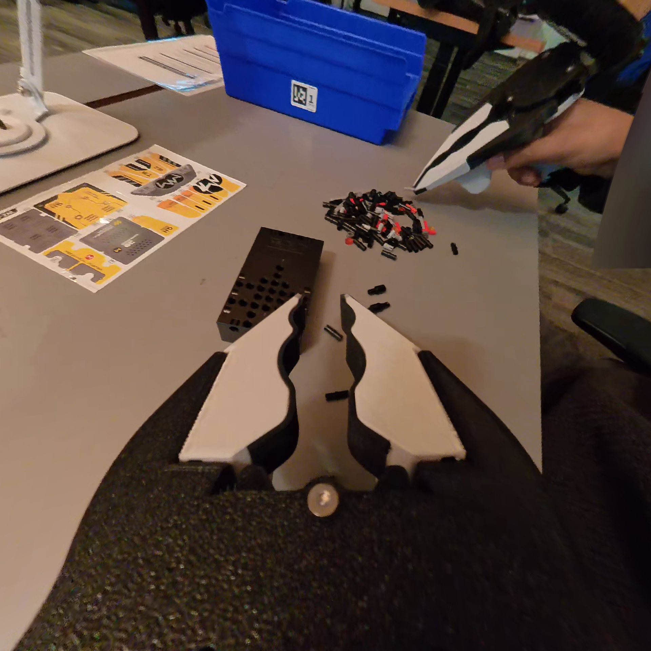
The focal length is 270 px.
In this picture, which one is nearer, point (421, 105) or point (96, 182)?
point (96, 182)

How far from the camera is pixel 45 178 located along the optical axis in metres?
0.265

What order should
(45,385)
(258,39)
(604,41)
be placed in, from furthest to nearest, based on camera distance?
(258,39) > (604,41) > (45,385)

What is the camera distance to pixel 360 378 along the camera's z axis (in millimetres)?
104

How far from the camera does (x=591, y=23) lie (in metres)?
0.208

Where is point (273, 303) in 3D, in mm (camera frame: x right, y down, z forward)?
(-37, -16, 194)

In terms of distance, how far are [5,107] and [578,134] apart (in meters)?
0.603

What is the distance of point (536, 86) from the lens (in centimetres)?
24.6

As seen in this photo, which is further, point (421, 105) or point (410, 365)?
point (421, 105)

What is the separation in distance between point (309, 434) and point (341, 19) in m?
0.667

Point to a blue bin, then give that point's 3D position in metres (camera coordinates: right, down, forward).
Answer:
(317, 63), at (-0.011, -0.353, 0.368)

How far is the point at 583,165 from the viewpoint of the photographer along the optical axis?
0.896 ft

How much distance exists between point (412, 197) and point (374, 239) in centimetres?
11.5

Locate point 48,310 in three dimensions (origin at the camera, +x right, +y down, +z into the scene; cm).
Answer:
(-19.2, -1.1, 19.0)

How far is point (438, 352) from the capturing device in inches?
8.75

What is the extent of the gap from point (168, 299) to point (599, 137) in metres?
0.408

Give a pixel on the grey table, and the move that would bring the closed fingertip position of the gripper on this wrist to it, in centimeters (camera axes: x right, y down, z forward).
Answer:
[141, 352], offset (-12.4, 3.3, 3.1)

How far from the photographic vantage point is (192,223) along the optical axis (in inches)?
10.31

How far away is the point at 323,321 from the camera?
0.729 ft
